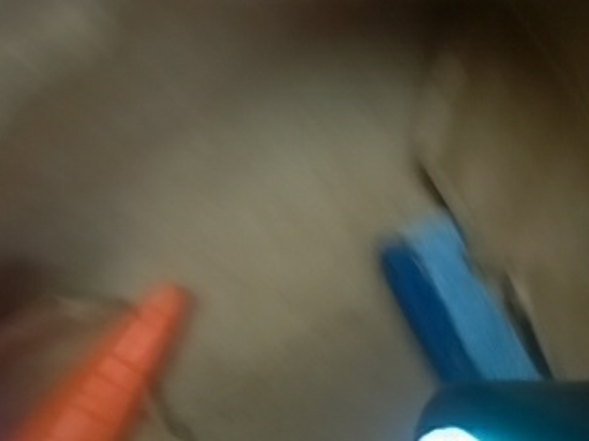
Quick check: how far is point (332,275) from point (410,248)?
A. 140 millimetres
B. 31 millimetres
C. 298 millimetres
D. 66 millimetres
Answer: B
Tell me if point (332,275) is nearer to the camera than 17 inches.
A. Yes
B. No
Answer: A
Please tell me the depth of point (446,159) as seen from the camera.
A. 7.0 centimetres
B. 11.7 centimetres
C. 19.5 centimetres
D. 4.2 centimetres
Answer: C
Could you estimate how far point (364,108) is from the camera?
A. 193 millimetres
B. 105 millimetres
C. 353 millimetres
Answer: A
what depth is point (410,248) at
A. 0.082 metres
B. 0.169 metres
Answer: B
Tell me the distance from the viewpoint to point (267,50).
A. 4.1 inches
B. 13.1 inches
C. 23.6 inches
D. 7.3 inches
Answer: D
